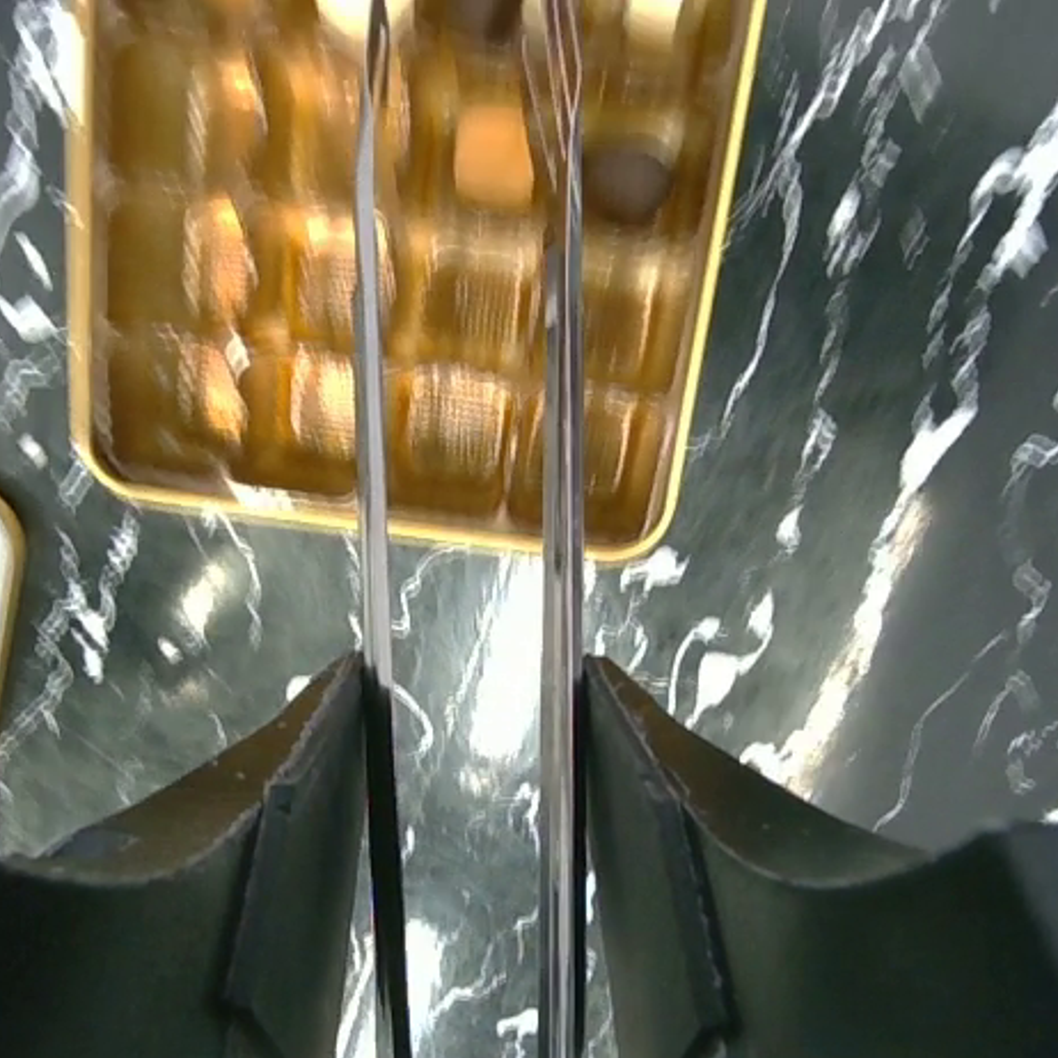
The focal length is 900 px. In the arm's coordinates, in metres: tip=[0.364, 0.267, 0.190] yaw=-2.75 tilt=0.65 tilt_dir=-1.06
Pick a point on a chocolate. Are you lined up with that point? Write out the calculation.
Chocolate: pixel (633, 166)
Going straight down, the gripper lands at: (515, 528)
Offset right in the picture ~ 0.034 m
Offset up in the picture ~ 0.106 m
Picture right, in the arm's axes = (cos(yaw), sin(yaw)) = (cos(-2.75), sin(-2.75)) = (-0.924, -0.382)
Picture up, in the arm's axes = (-sin(yaw), cos(yaw)) = (0.382, -0.924)
Move = offset right * picture right + offset up * picture up = 0.034 * (-0.924, -0.382) + 0.106 * (0.382, -0.924) = (0.009, -0.111) m
Target = tip + move = (0.364, 0.267) + (0.009, -0.111) = (0.373, 0.156) m
Length of the move = sqrt(0.009**2 + (-0.111)**2) = 0.111 m
Lined up (within 0.02 m)? 0.111 >= 0.02, so no
